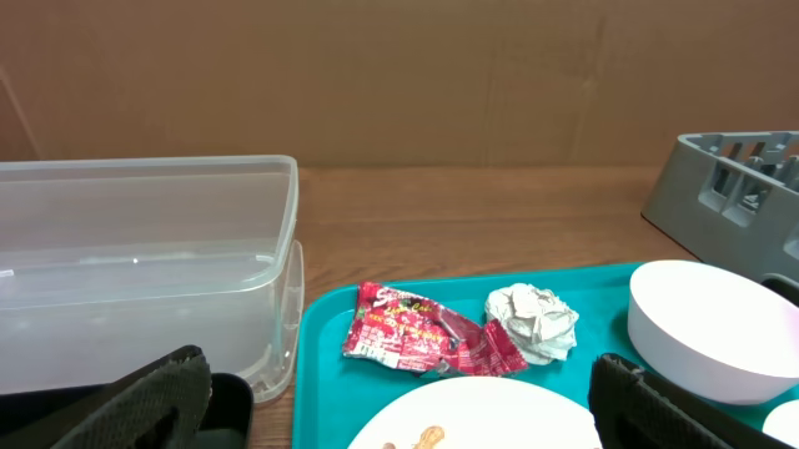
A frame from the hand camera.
### In the left-right direction, how far is the teal tray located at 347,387 from the fingers?
A) 4 cm left
B) 4 cm right
A

### remaining fingertip advance to the red snack wrapper?
A) 17 cm
B) 8 cm
C) 11 cm
A

### Work out how far the gripper fingertips are from the bowl located at 712,323.
A) 30 cm
B) 14 cm
A

### For alignment with the teal tray, how much vertical motion in the tool frame does the gripper need?
A) 15 cm down
B) 15 cm up
A

### The teal tray — how far ahead of the fingertips along the approach axis?
A) 13 cm
B) 22 cm
A

